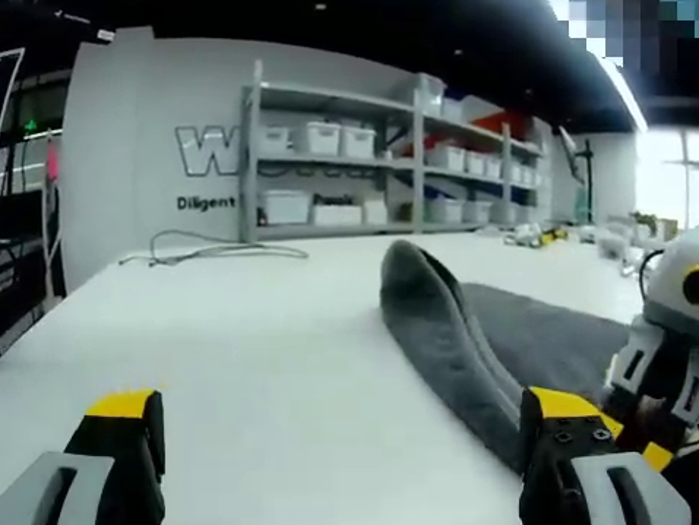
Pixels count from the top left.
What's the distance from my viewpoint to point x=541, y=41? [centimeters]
~234.5cm
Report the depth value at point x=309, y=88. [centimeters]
~231.4cm
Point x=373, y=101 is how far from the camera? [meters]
~2.591m
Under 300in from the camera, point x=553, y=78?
Yes
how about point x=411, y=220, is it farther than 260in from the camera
No
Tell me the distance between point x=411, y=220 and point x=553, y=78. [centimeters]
~309.5cm
